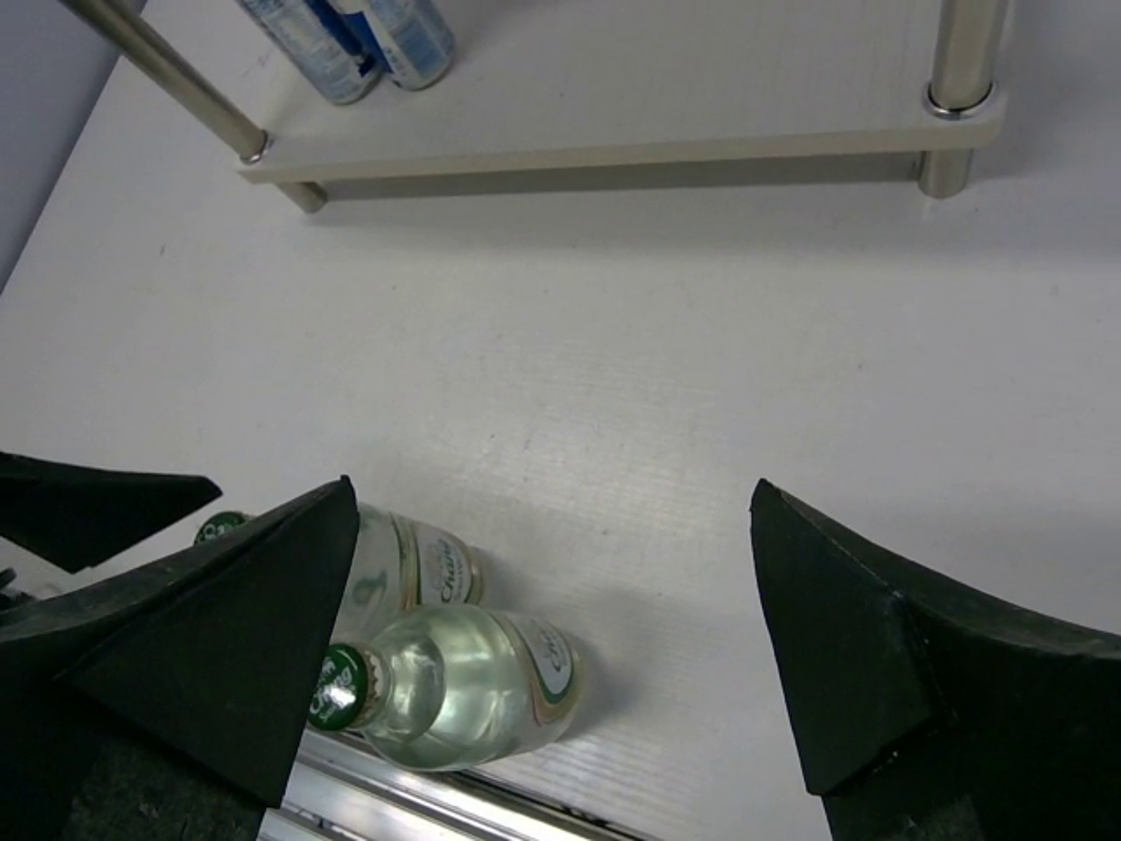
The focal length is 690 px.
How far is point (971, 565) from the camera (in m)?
0.312
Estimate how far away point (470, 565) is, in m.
0.379
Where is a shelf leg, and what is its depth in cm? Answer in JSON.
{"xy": [207, 104], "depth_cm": 45.6}
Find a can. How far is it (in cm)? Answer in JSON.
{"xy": [309, 30], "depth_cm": 43.0}
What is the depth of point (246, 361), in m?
0.530
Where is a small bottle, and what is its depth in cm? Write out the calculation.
Pixel: (458, 687)
Edge pixels: (445, 608), (445, 770)
Apparent span = 770 - 608 = 162 px
Physical span ≈ 5.9 cm
Distance from the camera = focal length · physical span / apparent span = 690 · 5.9 / 162 = 25.1 cm
